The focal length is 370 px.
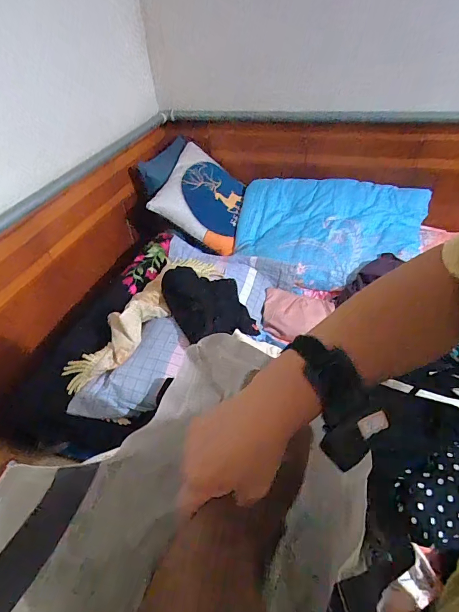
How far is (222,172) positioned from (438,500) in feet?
3.912

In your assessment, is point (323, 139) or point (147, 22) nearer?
point (147, 22)

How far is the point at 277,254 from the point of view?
119.0 centimetres

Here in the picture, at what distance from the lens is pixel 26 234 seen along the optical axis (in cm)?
98.1

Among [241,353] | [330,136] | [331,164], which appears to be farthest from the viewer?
[331,164]

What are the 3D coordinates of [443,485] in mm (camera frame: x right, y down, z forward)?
(366, 308, 639)

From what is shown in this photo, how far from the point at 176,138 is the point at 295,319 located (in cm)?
79.3

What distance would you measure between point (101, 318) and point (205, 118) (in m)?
0.757

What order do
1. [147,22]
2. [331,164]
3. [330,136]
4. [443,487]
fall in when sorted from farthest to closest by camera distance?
[331,164] → [330,136] → [147,22] → [443,487]

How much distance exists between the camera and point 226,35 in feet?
2.915

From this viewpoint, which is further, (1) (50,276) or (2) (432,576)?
(1) (50,276)

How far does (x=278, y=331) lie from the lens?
1101mm

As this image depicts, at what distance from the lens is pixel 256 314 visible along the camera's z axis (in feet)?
3.648

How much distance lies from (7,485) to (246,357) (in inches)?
10.85

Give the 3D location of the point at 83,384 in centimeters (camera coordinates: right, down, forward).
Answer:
(-34.5, 18.7, 88.3)

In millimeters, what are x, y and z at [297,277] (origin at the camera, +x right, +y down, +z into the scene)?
(214, -89, 1167)

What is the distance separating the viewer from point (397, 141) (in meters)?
1.182

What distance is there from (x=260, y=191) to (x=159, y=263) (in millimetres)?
450

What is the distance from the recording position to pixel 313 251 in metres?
1.182

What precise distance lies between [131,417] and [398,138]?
3.724 ft

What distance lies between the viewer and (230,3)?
27.86 inches

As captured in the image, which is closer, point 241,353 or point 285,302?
point 241,353

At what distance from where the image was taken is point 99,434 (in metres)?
0.977
